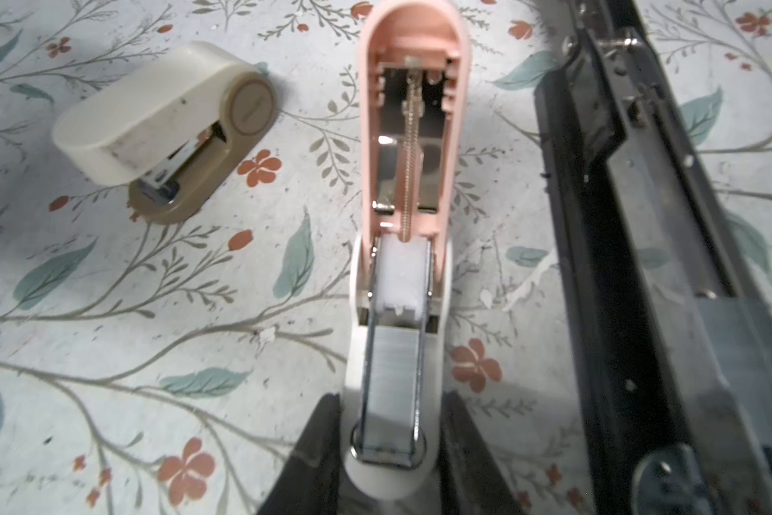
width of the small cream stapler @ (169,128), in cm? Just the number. 5.7
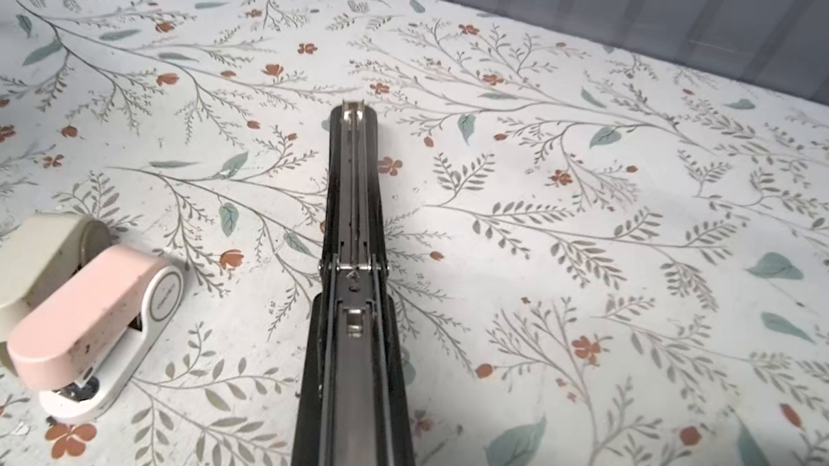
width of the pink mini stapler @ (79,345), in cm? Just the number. 4.2
